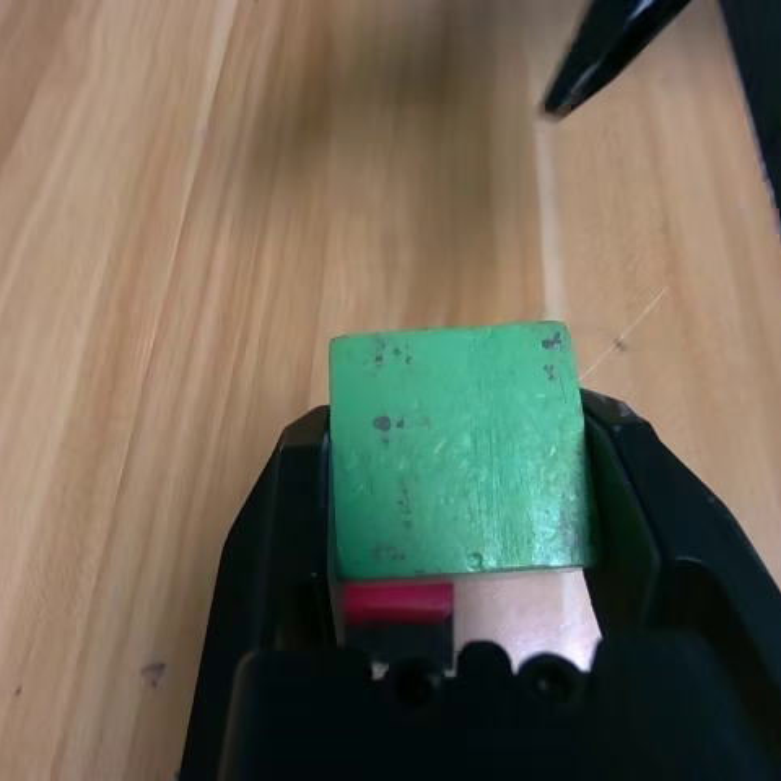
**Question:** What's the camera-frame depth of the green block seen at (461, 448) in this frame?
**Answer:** About 0.101 m.

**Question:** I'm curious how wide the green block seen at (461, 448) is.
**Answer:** About 0.040 m.

